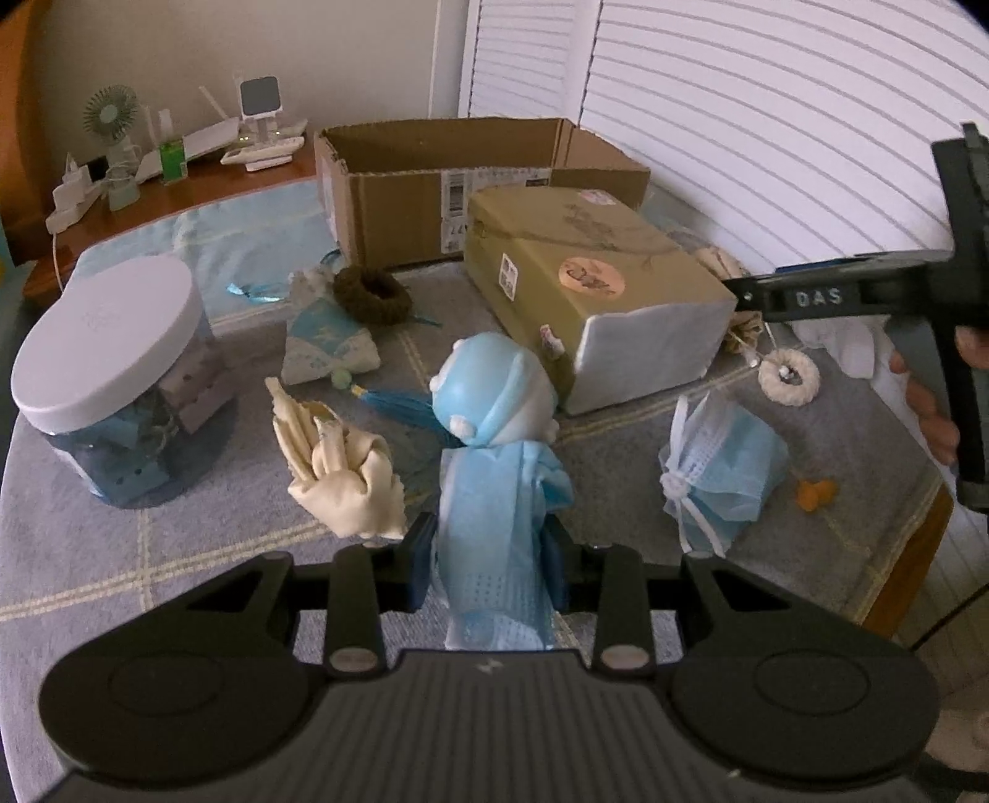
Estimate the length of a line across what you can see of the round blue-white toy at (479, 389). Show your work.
Actual size ≈ 4.5 cm
Edge pixels: (432, 392), (552, 386)
Apparent size = √((552 − 432)² + (392 − 386)²) = 120 px
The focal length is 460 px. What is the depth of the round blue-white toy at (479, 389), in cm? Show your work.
Depth = focal length × actual size ÷ apparent size = 460 × 4.5 ÷ 120 = 17.2 cm
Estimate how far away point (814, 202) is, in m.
0.275
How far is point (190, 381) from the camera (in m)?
0.172
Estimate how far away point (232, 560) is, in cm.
15.1
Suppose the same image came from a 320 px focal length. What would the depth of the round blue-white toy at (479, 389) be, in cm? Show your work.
Depth = focal length × actual size ÷ apparent size = 320 × 4.5 ÷ 120 = 12.0 cm
